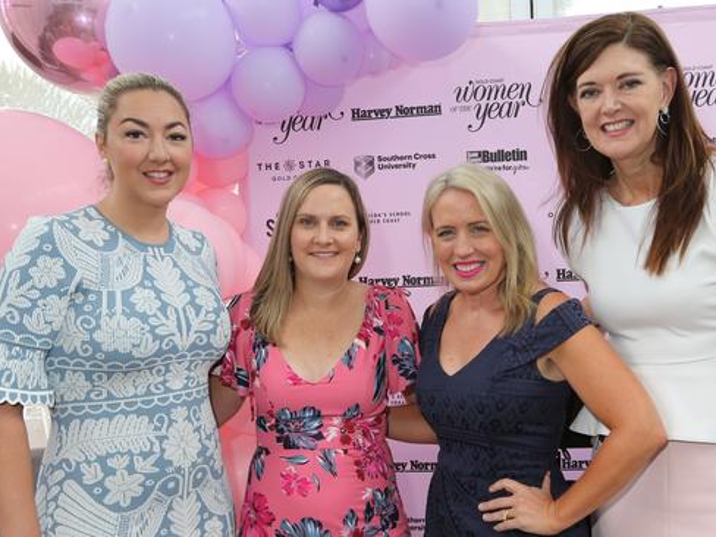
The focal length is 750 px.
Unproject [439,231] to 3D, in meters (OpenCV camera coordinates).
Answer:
(0.18, -0.08, 1.69)

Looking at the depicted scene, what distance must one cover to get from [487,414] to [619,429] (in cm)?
27

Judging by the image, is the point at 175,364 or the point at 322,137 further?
the point at 322,137

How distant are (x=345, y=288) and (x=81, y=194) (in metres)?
0.79

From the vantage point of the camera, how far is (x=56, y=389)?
4.86 ft

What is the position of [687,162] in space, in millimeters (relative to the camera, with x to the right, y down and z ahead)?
(664, -215, 1478)

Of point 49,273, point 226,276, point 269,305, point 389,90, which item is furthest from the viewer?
point 389,90

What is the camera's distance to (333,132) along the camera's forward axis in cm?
296

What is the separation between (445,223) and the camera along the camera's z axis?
1.66 m

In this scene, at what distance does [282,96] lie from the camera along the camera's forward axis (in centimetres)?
255

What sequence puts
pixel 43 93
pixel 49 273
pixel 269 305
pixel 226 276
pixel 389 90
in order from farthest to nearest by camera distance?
pixel 43 93 → pixel 389 90 → pixel 226 276 → pixel 269 305 → pixel 49 273

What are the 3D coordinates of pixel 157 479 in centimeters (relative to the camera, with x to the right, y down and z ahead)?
(-40, 42, 152)

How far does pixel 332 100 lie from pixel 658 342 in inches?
65.2

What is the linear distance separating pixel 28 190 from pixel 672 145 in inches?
62.5

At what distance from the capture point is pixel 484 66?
2.88m

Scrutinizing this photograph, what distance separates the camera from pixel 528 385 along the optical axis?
1.54 metres

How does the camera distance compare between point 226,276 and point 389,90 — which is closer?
point 226,276

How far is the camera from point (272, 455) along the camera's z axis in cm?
173

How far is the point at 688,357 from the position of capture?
1.49 metres

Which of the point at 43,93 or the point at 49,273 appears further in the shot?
the point at 43,93

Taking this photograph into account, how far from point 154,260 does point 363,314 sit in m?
0.53

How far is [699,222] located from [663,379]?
33 cm

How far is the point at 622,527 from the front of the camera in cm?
160
